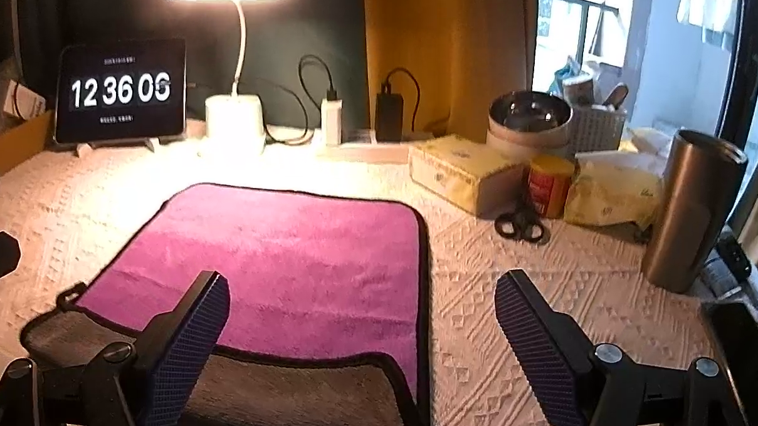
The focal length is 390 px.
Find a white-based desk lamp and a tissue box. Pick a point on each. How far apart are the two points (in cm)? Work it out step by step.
White-based desk lamp: pixel (236, 128), depth ~ 57.5 cm
Tissue box: pixel (479, 179), depth ~ 41.5 cm
Gap across the image ~ 33.3 cm
Depth gap = 57.5 - 41.5 = 16.0 cm
Total distance = sqrt(gap across the image**2 + depth gap**2) = sqrt(33.3**2 + 16.0**2) = 36.9 cm
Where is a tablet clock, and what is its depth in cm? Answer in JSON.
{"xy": [117, 91], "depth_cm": 55.1}
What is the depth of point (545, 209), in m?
0.42
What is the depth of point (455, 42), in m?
0.54
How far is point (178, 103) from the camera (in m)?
0.58
